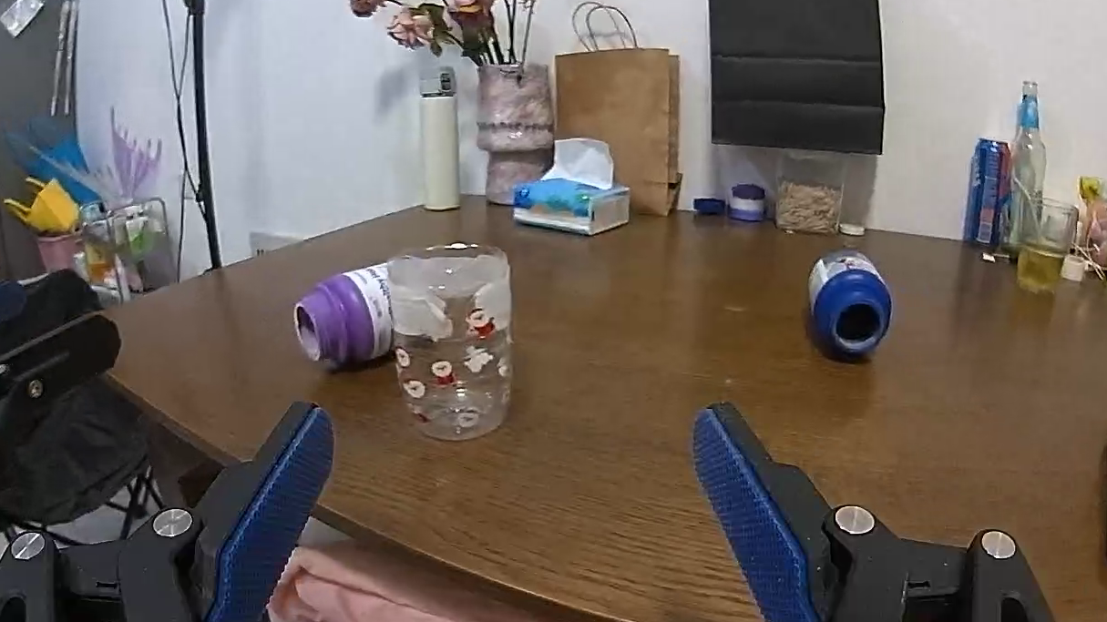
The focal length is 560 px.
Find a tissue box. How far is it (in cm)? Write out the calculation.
Pixel: (565, 206)
Endpoints: (514, 201), (629, 212)
Size in the image = sqrt((629 - 514)**2 + (212 - 201)**2) = 116 px
True size ~ 16.1 cm
Depth = focal length * true size / size in the image = 560 * 16.1 / 116 = 77.7 cm
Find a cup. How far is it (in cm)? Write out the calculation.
Pixel: (448, 291)
Endpoints: (395, 347), (510, 338)
Size in the image = sqrt((510 - 395)**2 + (347 - 338)**2) = 115 px
True size ~ 5.8 cm
Depth = focal length * true size / size in the image = 560 * 5.8 / 115 = 28.2 cm
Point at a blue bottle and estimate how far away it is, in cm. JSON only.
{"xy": [848, 291], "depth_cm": 34.0}
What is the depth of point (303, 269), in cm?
60.5
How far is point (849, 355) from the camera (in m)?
0.358
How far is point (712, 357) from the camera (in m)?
0.374
